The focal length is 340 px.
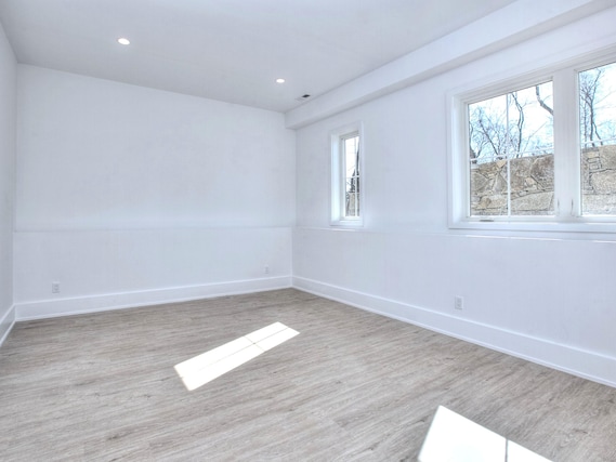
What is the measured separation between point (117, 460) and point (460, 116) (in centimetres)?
371

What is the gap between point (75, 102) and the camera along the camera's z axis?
13.0ft

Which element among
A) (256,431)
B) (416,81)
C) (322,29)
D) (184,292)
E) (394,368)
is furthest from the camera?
(184,292)

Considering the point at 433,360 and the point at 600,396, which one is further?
the point at 433,360

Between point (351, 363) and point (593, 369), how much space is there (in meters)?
1.62

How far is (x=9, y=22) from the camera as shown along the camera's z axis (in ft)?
9.44

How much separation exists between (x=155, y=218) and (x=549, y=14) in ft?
14.6

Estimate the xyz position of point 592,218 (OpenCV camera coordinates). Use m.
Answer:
(2.07, -0.09, 2.60)

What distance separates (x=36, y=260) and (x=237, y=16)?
129 inches

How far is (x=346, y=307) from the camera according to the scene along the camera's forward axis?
4.25 meters

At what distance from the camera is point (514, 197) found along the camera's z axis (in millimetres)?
3082

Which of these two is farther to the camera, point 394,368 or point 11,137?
point 11,137

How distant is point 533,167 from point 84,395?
3.72 metres

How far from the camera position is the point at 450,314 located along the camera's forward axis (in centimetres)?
329

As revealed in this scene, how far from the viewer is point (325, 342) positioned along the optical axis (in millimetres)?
3063

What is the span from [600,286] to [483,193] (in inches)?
47.5

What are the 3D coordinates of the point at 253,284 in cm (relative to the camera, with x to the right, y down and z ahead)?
(-82, 80, 515)

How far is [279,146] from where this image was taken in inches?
220

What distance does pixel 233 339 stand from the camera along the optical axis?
10.3 ft

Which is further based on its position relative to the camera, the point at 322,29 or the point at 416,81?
the point at 416,81

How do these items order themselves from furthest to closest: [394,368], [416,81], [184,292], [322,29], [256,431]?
1. [184,292]
2. [416,81]
3. [322,29]
4. [394,368]
5. [256,431]

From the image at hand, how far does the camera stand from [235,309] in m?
4.14

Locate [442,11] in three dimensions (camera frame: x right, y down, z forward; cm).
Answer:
(109, -179, 285)
